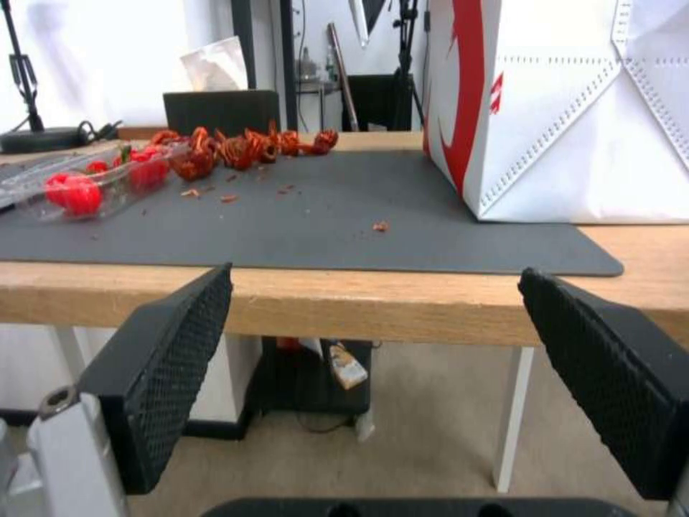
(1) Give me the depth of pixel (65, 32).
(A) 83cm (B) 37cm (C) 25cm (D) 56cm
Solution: (A)
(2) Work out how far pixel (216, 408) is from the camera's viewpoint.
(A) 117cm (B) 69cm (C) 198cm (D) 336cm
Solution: (A)
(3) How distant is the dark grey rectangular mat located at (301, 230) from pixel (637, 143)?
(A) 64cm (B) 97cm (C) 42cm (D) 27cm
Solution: (D)
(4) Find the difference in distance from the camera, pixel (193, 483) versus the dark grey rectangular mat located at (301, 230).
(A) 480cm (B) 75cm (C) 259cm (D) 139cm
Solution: (B)
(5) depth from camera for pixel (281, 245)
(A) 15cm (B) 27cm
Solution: (B)
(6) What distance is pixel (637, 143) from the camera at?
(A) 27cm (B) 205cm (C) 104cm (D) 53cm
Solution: (A)
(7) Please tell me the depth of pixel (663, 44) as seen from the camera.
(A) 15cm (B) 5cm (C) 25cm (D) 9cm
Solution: (C)
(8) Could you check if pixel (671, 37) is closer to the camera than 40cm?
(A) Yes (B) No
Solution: (A)
